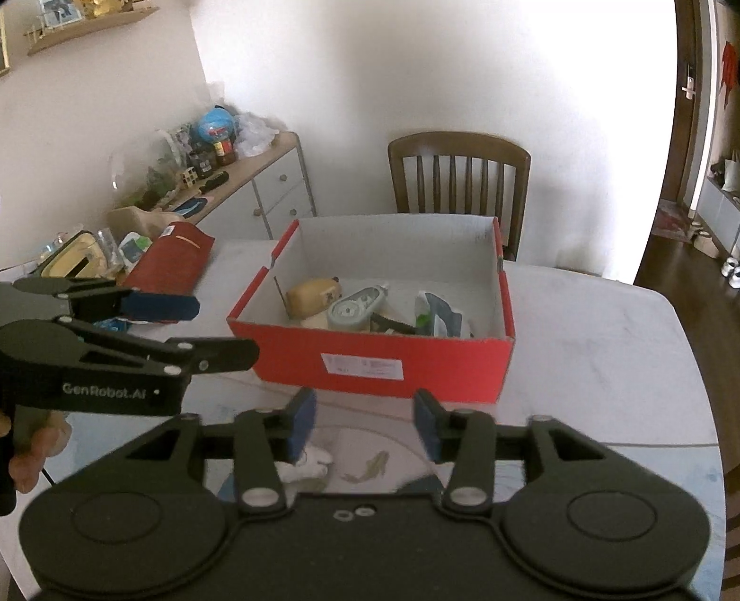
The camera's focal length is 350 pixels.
The depth of the grey-green pouch at 437,315 is 0.36 metres.
In this image, the depth of the cluttered sideboard at 222,189 is roughly 0.89 metres.
The camera sees the wooden chair at 468,146 at a depth of 0.98 metres.
The tan plush toy at 314,293 has a depth from the camera of 0.45 metres.
The estimated depth of the grey correction-tape dispenser at 357,310 from the camera is 0.42 metres.
The real-world distance between the cluttered sideboard at 222,189 and the grey-green pouch at 437,315 is approximately 0.79 metres.
The red bag at 172,260 has a depth from the camera of 0.58 metres.
The estimated distance from the red bag at 172,260 to the wooden chair at 468,146 is 0.87 metres.
